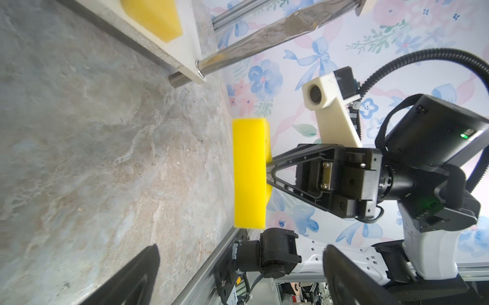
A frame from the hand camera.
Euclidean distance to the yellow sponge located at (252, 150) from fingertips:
68 mm
